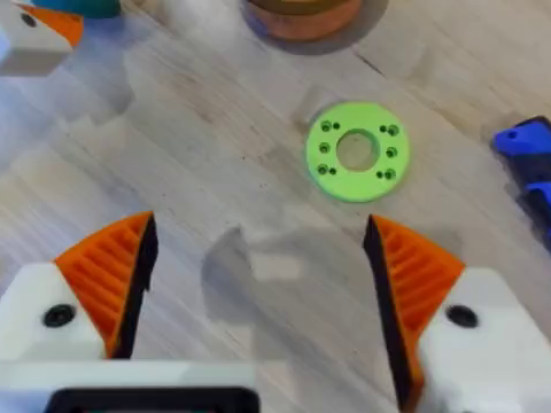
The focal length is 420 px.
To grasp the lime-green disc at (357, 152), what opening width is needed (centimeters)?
8.9 cm.
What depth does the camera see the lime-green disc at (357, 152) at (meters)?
0.381 m.
